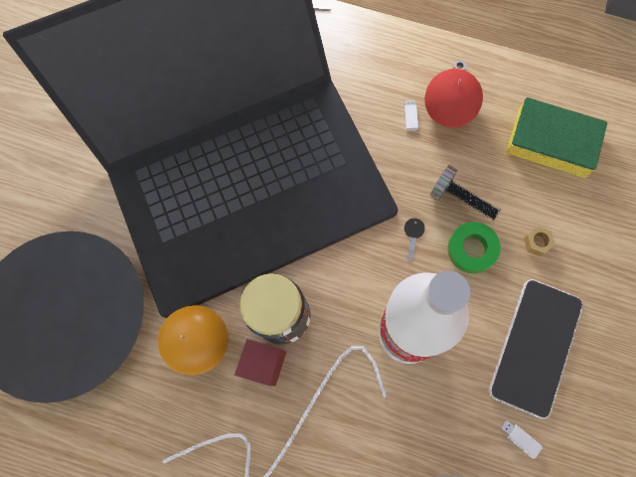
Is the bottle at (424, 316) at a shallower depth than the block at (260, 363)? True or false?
true
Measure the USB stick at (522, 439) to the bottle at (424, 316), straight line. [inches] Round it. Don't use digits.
twelve inches
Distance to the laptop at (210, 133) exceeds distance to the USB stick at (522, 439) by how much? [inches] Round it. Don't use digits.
five inches
